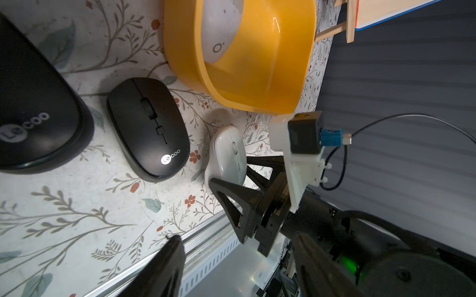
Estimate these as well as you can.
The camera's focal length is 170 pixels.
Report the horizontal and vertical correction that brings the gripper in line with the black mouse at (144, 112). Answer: left: 7.7 centimeters, up: 5.0 centimeters
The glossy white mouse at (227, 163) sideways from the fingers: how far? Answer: left: 1.2 centimeters
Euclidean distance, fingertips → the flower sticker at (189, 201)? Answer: ~15.9 centimeters
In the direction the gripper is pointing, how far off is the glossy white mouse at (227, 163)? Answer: ~11.2 centimeters
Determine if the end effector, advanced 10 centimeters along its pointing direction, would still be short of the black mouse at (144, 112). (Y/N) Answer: N
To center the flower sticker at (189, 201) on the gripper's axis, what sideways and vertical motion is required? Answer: left: 6.8 centimeters, down: 8.2 centimeters
